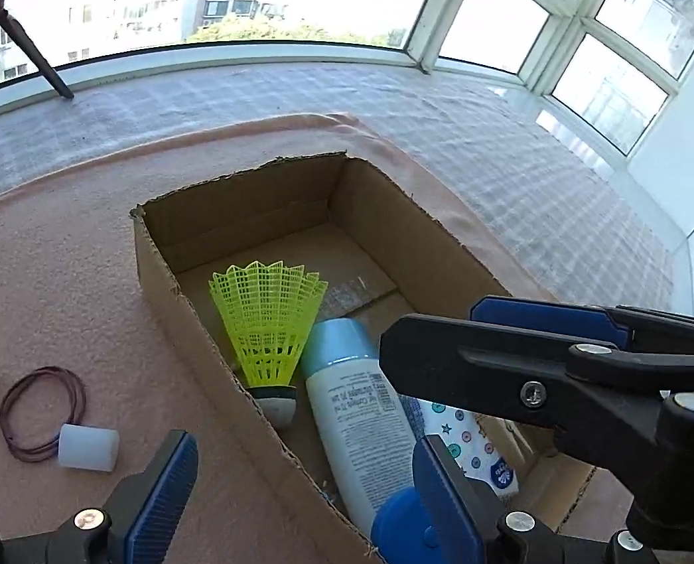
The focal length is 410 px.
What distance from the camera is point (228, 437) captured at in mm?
195

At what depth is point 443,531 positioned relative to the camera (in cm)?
8.3

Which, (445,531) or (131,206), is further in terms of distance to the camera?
(131,206)

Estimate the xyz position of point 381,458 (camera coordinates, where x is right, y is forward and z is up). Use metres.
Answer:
(0.017, 0.179, -0.082)

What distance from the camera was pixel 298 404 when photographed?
0.716 ft

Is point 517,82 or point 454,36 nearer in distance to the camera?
point 454,36

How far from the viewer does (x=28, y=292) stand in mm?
203

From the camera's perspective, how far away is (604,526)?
23.0 cm

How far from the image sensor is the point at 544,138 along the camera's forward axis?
2.726 feet

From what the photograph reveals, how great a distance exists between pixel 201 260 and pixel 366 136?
28.4cm

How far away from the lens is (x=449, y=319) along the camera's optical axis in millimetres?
91

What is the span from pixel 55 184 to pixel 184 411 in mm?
228

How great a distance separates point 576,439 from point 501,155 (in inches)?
25.11

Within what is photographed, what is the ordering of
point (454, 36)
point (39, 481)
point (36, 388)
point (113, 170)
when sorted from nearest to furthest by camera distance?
point (39, 481), point (36, 388), point (113, 170), point (454, 36)

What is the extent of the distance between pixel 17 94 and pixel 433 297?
500 mm

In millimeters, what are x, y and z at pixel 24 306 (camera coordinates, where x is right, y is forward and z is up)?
(-199, 196, -9)

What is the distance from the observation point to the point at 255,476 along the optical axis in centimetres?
18.6

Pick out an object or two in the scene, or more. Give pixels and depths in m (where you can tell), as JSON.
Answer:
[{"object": "pale blue bottle", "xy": [357, 428], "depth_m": 0.188}, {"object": "patterned tissue pack", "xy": [470, 448], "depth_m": 0.195}, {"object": "white cap", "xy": [88, 448], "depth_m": 0.154}, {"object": "yellow shuttlecock", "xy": [267, 335], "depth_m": 0.198}, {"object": "cardboard box", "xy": [198, 308]}]
